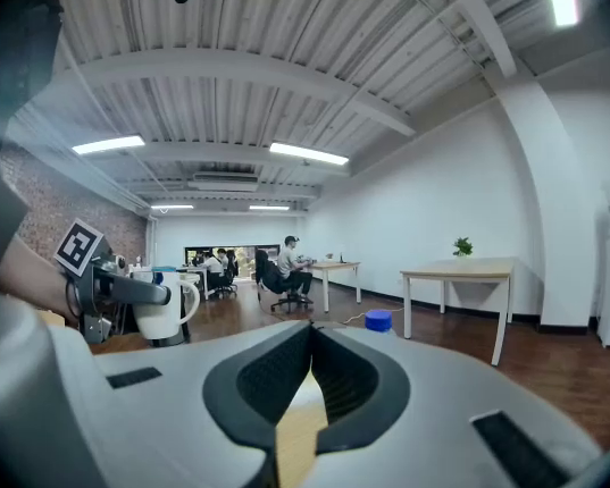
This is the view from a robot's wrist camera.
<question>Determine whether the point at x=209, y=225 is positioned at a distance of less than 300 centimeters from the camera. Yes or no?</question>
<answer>No</answer>
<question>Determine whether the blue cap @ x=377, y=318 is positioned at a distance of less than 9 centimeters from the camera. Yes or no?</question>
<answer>No</answer>
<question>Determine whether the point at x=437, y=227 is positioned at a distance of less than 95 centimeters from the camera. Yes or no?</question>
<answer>No</answer>
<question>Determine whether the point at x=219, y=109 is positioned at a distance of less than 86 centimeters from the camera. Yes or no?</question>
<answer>No</answer>
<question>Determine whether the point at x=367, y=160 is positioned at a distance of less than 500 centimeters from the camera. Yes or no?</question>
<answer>Yes</answer>
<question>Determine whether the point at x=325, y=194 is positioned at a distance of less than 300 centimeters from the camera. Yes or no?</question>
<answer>No</answer>
